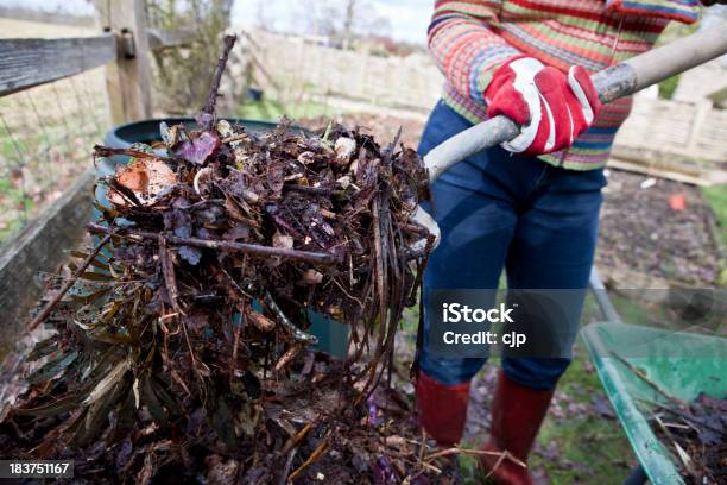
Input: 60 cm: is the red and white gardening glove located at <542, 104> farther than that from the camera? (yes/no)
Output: Yes.
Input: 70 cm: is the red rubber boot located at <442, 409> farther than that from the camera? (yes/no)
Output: Yes.
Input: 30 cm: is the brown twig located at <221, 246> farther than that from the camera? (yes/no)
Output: Yes.
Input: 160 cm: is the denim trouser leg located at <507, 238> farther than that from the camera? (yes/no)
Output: No.
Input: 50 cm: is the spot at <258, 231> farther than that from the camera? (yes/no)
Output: Yes.
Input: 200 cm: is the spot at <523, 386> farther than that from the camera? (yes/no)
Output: No.
